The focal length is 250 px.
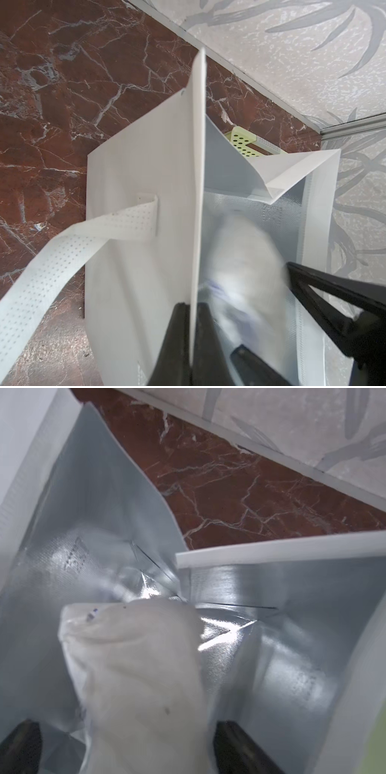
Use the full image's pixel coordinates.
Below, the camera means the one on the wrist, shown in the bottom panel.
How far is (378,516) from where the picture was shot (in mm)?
439

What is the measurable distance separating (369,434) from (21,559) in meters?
0.464

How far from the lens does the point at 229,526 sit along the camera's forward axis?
411mm

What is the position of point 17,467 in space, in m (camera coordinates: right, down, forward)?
(-0.068, -0.042, 0.085)

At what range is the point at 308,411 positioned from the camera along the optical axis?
41.3 centimetres

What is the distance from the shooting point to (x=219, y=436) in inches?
17.98

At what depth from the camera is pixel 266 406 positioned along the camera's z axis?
1.416 ft

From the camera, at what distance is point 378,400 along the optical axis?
1.231 feet

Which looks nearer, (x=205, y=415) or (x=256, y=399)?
(x=256, y=399)

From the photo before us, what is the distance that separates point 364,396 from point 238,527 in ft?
0.640

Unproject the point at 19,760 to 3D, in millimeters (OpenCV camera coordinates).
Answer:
(-55, 54, 69)

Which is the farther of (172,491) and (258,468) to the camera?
(258,468)

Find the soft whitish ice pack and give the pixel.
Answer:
[133,662]

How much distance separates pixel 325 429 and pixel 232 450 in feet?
0.408

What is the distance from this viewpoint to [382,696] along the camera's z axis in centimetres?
10.0

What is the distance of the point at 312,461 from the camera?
0.471m

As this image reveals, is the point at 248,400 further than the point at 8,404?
Yes

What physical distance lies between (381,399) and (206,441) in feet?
0.695
